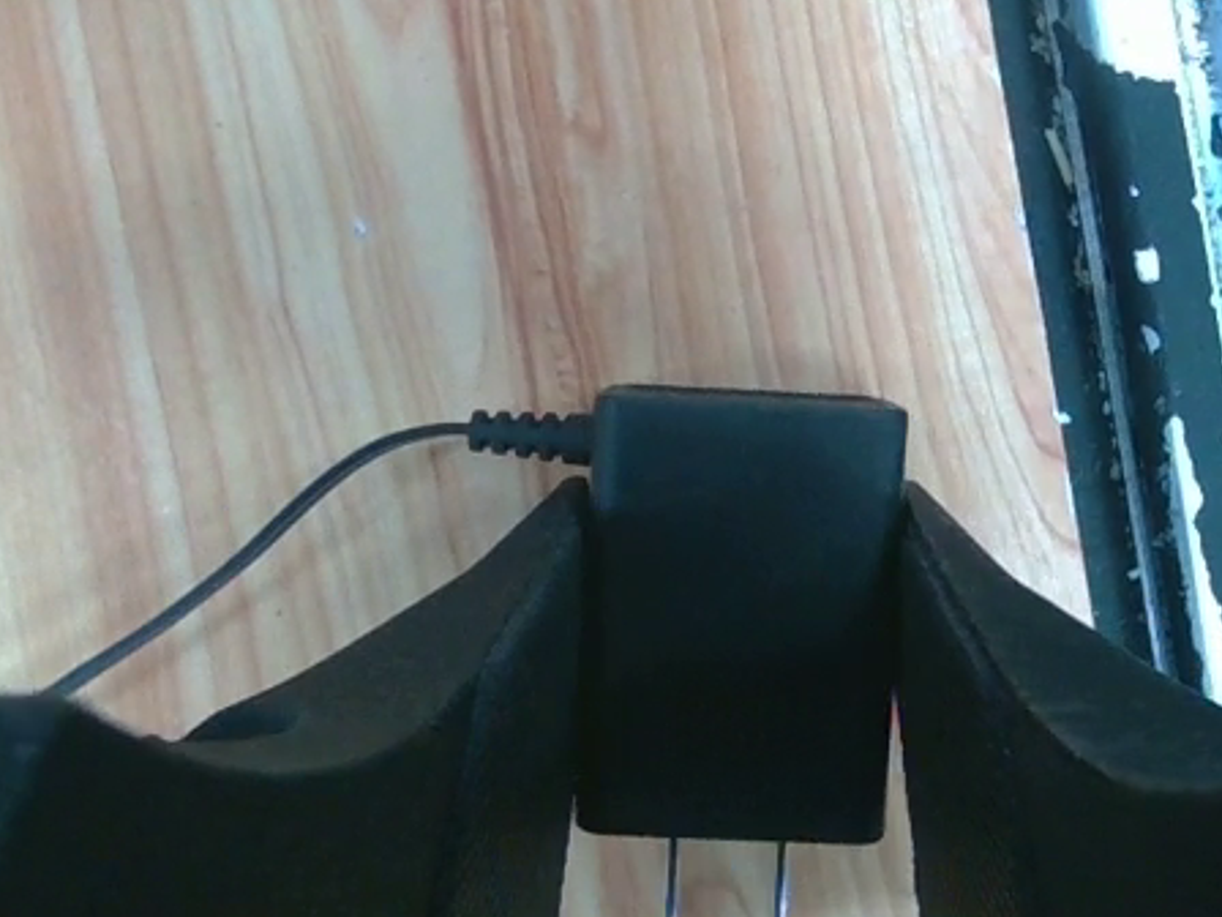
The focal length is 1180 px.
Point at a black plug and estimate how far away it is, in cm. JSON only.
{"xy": [743, 637], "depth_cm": 12.7}
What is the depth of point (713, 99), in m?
0.152
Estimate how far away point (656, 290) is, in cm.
15.2
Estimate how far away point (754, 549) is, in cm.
12.7
